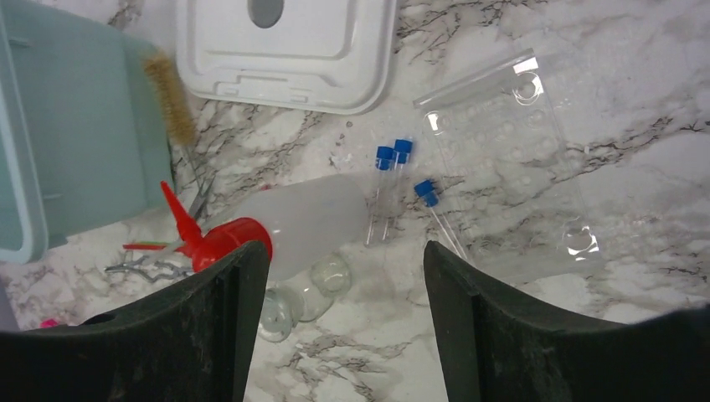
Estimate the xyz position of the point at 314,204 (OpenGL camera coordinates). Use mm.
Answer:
(-29, -1, -246)

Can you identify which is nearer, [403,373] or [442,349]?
[442,349]

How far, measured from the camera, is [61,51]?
0.281 meters

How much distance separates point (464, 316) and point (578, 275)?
0.651ft

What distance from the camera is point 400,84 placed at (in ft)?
0.893

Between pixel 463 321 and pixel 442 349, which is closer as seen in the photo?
pixel 463 321

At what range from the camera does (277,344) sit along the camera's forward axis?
0.376m

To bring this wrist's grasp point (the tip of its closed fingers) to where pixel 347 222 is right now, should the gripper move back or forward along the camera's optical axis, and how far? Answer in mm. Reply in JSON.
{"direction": "forward", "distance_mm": 131}

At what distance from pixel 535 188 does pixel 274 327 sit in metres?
0.202

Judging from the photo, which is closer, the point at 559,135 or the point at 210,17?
the point at 559,135

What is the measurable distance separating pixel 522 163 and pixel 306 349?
0.263 metres

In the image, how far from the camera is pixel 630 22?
0.209 meters

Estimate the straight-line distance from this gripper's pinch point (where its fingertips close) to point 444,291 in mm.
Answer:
50

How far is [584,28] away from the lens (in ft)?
0.717

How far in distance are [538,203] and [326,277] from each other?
18.8cm

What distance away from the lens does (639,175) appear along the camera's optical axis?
220 mm

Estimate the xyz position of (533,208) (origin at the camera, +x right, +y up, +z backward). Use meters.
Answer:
(0.122, -0.004, -0.249)

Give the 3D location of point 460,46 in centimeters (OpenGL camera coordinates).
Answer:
(7.2, 10.8, -25.0)

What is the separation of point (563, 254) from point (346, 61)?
20.8 cm

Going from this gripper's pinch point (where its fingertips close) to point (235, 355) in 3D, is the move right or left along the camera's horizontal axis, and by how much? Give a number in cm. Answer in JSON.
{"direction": "left", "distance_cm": 3.2}

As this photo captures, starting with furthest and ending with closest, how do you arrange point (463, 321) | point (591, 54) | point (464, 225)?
point (464, 225) > point (591, 54) > point (463, 321)

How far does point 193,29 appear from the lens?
332 millimetres

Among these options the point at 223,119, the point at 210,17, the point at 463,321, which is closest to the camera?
the point at 463,321

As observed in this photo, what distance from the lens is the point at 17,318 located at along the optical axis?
0.632 m

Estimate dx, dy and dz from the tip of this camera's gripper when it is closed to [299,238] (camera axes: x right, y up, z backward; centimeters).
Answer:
(-3.1, -0.3, -7.8)

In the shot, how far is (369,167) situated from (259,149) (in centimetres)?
11.3

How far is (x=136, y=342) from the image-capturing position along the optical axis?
0.062 m
